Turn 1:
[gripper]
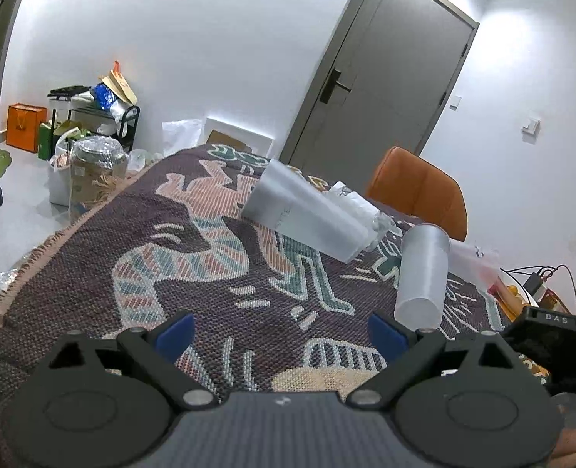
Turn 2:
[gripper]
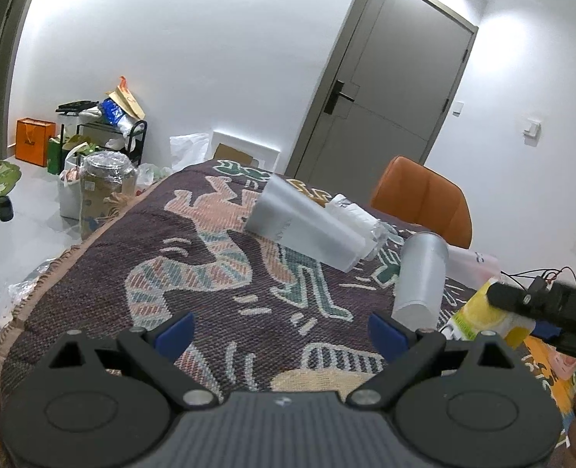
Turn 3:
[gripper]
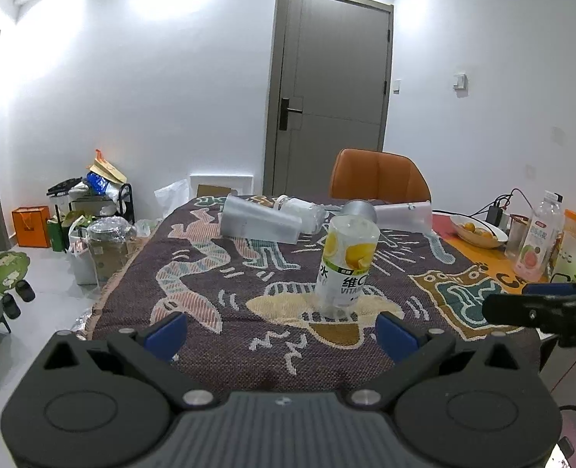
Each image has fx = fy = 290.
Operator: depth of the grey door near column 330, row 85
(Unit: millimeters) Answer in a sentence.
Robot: The grey door near column 330, row 85 has a depth from the camera of 1816mm.
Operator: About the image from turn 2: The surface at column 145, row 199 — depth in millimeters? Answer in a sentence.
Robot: As far as I can tell, the surface at column 145, row 199 is 365mm from the camera.
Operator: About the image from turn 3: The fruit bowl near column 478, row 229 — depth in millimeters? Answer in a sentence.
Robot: The camera is separated from the fruit bowl near column 478, row 229 by 718mm.
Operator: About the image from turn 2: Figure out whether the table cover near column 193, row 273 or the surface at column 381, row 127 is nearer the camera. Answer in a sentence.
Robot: Of the surface at column 381, row 127 and the table cover near column 193, row 273, nearest the camera position is the table cover near column 193, row 273.
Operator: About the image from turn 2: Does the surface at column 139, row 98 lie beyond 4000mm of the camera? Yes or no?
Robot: No.
